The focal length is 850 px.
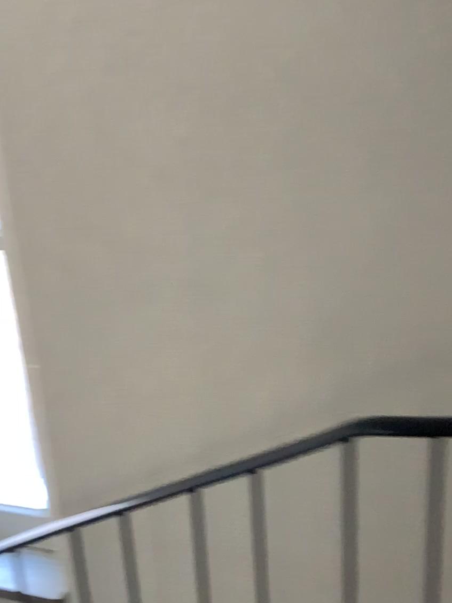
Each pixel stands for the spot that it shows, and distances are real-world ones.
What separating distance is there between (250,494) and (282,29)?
0.98m

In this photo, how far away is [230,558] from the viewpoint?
206 centimetres

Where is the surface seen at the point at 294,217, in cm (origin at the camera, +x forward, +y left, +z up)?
(170, -14, 17)

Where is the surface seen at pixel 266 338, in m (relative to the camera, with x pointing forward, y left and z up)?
(1.82, -0.09, -0.08)

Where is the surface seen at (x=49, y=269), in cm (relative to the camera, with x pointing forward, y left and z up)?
(197, 41, 7)

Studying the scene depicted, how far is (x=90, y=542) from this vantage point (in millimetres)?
2233

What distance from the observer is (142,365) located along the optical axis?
1.96 meters

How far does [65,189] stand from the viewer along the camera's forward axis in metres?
1.87

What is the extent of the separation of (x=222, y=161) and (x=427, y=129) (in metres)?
0.41

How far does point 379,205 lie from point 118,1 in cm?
64

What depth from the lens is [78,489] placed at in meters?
2.17

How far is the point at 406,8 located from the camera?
1.49m

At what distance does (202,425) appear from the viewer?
195 cm

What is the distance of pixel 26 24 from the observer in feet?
5.80

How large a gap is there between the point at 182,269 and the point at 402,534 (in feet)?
2.49

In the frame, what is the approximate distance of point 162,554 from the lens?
2.14 metres
